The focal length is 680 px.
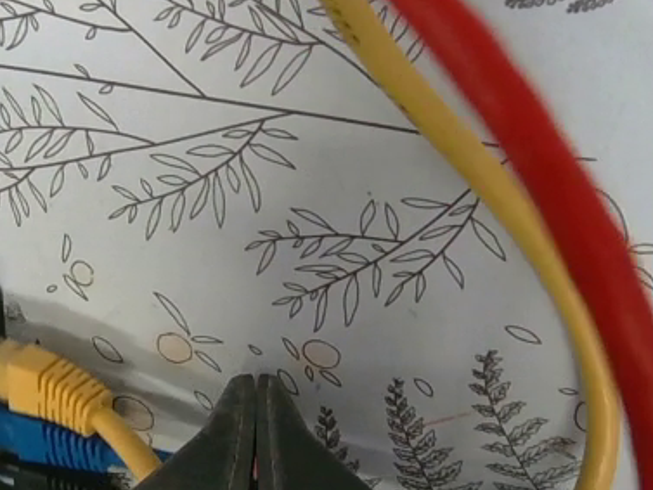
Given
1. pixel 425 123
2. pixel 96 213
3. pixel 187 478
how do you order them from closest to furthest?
1. pixel 187 478
2. pixel 425 123
3. pixel 96 213

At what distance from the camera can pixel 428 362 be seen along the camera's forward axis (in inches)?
5.44

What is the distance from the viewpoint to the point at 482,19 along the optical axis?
112mm

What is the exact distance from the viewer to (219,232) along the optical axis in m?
0.137

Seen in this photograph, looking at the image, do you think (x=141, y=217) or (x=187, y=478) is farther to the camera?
(x=141, y=217)

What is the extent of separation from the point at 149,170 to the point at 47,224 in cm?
2.9

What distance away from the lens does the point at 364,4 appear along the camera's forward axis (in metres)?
0.116

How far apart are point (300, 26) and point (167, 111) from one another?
0.099ft

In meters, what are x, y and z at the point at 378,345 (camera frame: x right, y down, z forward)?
(0.010, 0.021, 0.139)

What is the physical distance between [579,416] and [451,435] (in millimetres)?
25

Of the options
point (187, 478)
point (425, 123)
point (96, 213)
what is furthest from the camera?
point (96, 213)

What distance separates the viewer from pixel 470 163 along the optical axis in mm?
121

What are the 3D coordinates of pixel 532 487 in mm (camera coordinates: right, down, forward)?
(43, 51, 144)

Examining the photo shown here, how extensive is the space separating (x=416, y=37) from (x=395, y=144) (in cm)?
1.8

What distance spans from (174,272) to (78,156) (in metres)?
0.031

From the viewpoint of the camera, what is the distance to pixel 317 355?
0.143m

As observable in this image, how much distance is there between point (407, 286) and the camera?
5.24 inches

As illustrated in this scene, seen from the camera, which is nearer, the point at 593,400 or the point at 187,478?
the point at 187,478

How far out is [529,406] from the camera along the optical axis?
0.450 ft

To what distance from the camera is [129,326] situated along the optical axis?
150 millimetres

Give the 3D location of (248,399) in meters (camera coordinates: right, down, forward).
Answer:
(-0.015, 0.029, 0.127)

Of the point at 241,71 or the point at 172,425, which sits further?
the point at 172,425

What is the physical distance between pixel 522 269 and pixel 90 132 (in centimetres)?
8.7
